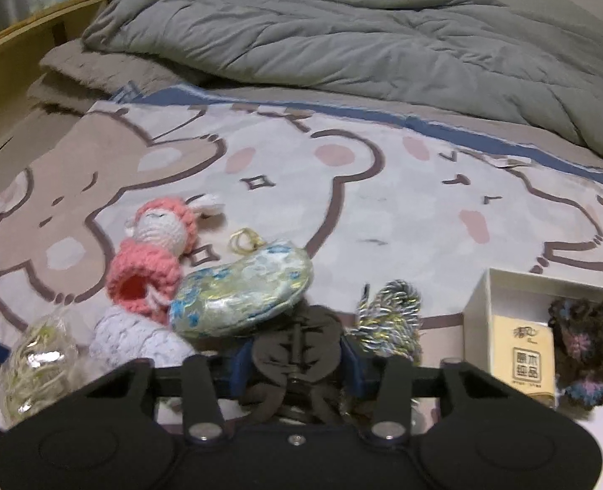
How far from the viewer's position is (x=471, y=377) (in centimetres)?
7.4

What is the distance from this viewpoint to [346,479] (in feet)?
0.14

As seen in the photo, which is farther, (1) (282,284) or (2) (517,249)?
(2) (517,249)

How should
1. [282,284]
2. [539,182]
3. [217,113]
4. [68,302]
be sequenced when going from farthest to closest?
[217,113] > [539,182] > [68,302] > [282,284]

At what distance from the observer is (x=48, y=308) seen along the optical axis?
21.1 centimetres

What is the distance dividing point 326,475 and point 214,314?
0.11m

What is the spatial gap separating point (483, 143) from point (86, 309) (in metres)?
0.51

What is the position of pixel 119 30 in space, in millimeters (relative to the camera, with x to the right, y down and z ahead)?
(-376, -458, 453)

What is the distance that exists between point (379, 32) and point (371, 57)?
0.399 ft

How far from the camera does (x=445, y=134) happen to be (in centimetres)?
39.2

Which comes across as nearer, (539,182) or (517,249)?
(517,249)

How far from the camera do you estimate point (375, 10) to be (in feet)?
2.04

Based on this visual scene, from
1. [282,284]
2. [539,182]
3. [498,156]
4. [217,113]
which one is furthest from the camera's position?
[217,113]

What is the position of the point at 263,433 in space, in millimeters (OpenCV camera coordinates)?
(-7, 37, 53)

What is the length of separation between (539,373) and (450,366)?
127 mm

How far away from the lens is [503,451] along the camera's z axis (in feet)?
0.13

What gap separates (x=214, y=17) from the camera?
0.49 metres

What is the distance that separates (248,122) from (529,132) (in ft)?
1.63

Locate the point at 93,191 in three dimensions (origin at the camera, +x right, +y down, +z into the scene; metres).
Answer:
(-0.264, -0.072, 0.331)

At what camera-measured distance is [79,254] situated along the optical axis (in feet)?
0.84

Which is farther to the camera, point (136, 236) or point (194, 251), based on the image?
point (194, 251)

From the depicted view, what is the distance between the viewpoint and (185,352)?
0.16 meters

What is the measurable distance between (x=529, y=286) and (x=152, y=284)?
10.06 inches
